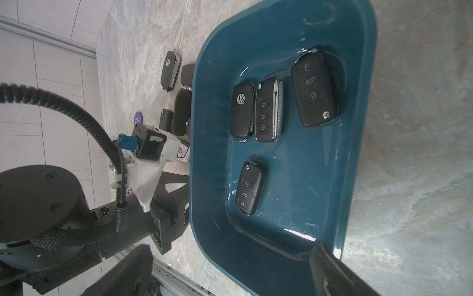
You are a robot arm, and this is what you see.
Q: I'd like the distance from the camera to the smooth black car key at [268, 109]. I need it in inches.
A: 7.3
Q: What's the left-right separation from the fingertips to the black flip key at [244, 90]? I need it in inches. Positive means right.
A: 0.6
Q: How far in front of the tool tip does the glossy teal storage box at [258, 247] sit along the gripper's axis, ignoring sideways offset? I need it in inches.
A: 3.3
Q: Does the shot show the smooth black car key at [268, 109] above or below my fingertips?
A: Above.
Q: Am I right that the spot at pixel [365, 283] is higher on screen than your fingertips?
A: No.
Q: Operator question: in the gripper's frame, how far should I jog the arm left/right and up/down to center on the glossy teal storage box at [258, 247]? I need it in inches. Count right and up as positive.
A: (1.5, -4.3)
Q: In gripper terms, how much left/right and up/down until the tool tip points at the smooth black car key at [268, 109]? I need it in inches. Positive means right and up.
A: (1.7, 1.9)
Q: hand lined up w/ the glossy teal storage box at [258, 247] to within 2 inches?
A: No.
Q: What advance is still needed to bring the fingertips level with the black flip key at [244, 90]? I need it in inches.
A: 6.3
